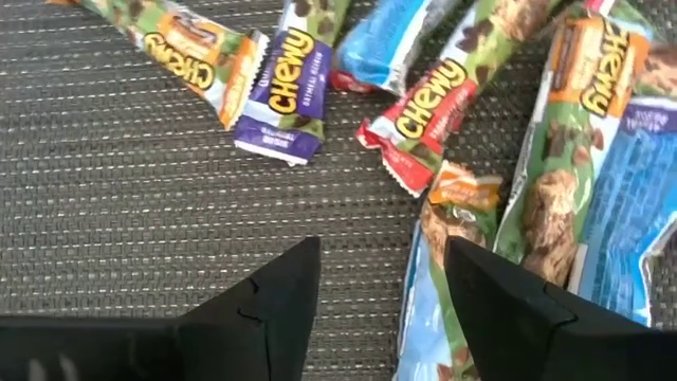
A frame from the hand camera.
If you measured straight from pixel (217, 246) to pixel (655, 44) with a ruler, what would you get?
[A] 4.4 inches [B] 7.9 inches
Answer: [B]
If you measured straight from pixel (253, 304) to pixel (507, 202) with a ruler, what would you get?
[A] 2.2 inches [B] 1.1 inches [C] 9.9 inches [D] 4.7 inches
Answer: [D]
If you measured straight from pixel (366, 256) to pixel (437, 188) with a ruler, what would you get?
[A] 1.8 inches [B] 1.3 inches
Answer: [A]
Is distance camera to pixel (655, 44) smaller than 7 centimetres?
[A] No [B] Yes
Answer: [A]
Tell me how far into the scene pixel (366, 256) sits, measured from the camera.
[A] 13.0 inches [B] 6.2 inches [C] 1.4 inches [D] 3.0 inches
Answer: [B]
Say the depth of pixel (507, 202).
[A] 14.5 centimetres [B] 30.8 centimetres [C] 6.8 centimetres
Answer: [A]
